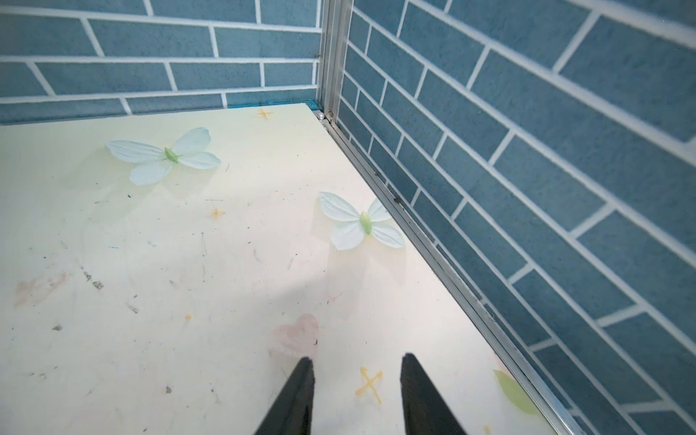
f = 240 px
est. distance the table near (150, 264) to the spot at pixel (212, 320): 7.7 cm
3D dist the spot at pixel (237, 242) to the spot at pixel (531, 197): 28.5 cm
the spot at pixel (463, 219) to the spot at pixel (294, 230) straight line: 20.3 cm
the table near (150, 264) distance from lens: 21.4 cm
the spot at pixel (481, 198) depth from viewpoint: 27.2 cm
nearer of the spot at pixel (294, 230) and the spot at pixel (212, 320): The spot at pixel (212, 320)
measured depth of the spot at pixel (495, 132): 24.2 cm
